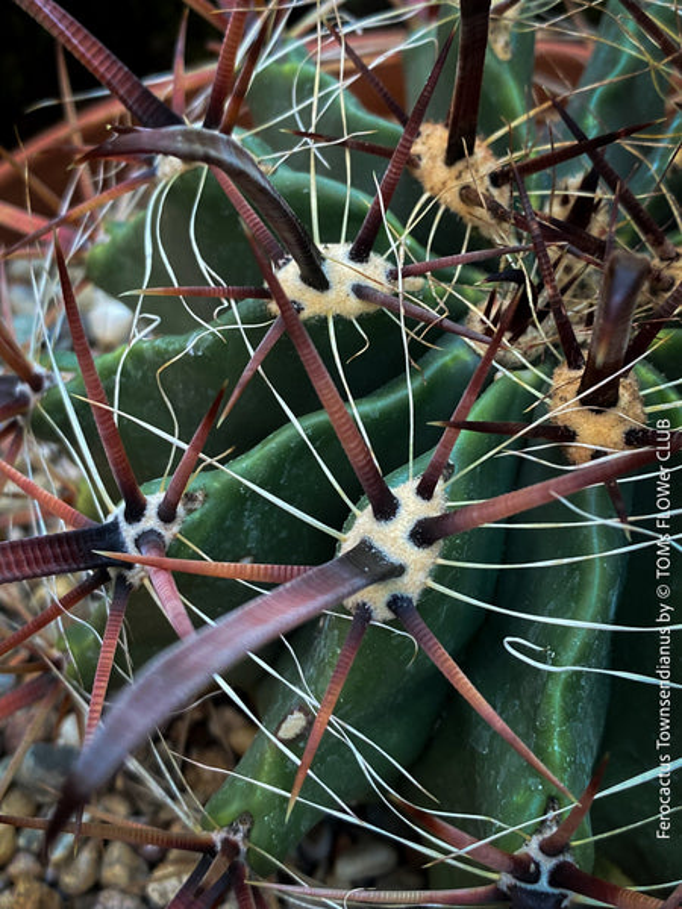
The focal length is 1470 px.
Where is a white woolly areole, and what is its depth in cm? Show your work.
Location: (340, 284)
Edge pixels: (270, 303), (420, 278)
Apparent span = sqrt((420 - 270)^2 + (303 - 278)^2) = 152 px
Actual span: about 1.9 cm
Depth = focal length * actual span / apparent span = 1470 * 1.9 / 152 = 18.4 cm
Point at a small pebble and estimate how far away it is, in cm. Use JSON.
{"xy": [81, 868], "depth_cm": 22.1}
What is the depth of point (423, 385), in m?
0.192
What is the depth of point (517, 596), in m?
0.193
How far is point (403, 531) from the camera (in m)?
0.169
